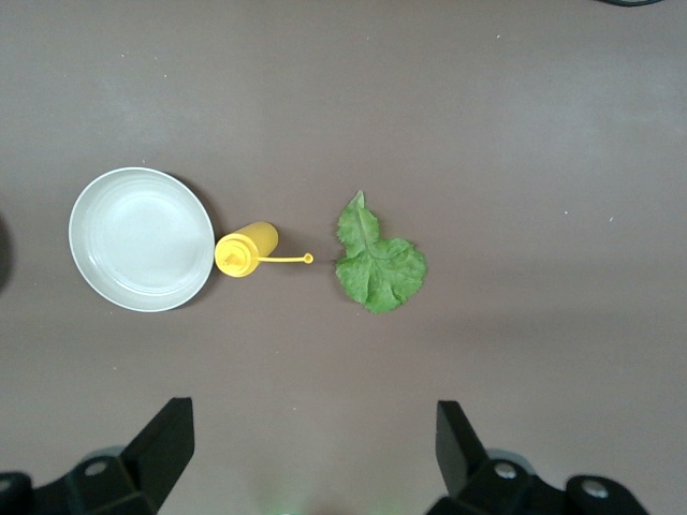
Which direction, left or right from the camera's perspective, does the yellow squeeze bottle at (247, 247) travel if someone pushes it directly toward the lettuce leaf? Right.
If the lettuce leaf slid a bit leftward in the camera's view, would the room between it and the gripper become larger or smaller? Smaller.
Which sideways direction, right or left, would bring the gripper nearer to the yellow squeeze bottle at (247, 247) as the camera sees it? Left.
